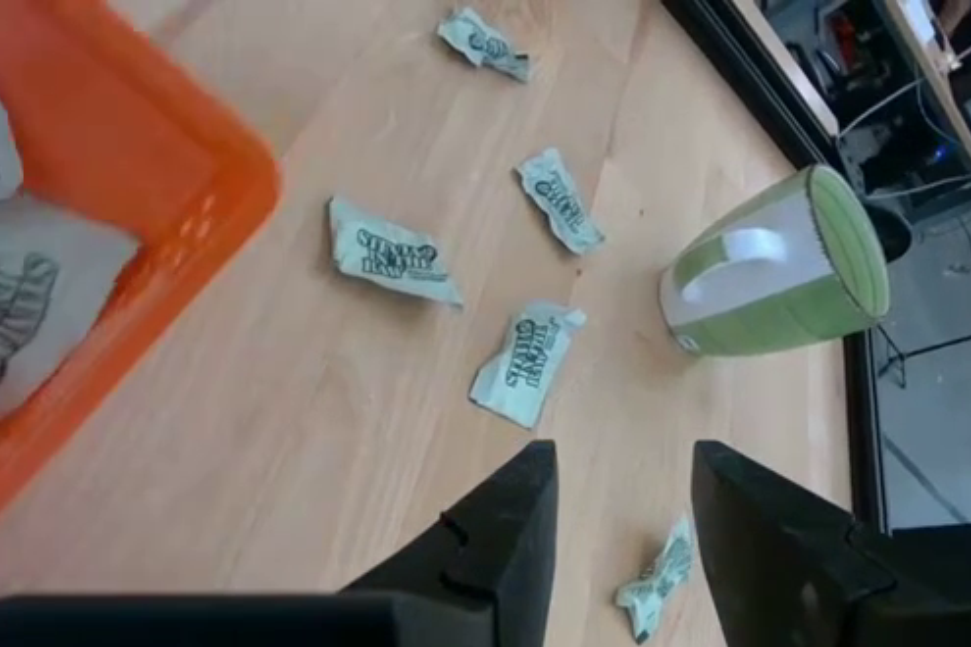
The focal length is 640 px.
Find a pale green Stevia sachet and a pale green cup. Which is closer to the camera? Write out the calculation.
Pale green Stevia sachet: at (385, 253), depth ≈ 24.2 cm
Pale green cup: at (777, 283), depth ≈ 30.5 cm
Compare the depths: 24.2 < 30.5
Closer to the camera: pale green Stevia sachet
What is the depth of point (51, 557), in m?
0.15
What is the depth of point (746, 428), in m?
0.40
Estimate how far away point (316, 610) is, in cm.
3.5
